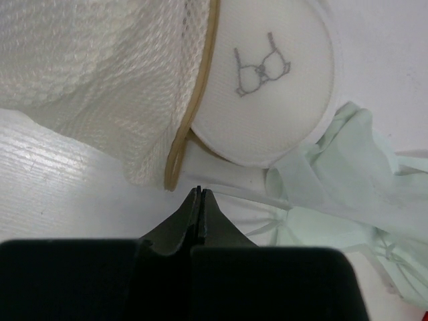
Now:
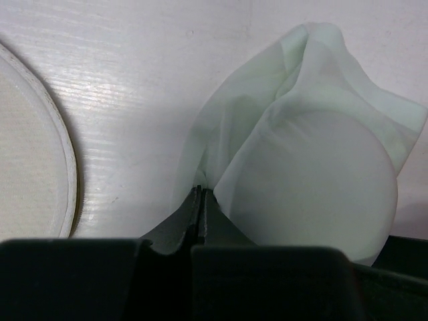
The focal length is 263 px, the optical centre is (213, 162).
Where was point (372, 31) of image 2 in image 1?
out of view
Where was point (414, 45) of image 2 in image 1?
out of view
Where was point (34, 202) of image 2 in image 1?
[299, 95]
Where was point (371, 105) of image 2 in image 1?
out of view
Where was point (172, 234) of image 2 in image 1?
on the gripper
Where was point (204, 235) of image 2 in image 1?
on the gripper
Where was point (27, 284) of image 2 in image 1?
on the gripper
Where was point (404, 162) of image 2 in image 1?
out of view
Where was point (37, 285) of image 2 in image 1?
on the gripper
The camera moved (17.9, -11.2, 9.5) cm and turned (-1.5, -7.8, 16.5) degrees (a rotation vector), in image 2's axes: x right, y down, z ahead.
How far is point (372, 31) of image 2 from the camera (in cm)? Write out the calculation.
In image 1: out of view, so can't triangulate
Depth by eye: about 16.6 cm
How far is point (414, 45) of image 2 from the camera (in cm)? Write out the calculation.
In image 1: out of view, so can't triangulate
Depth by eye: about 17.5 cm
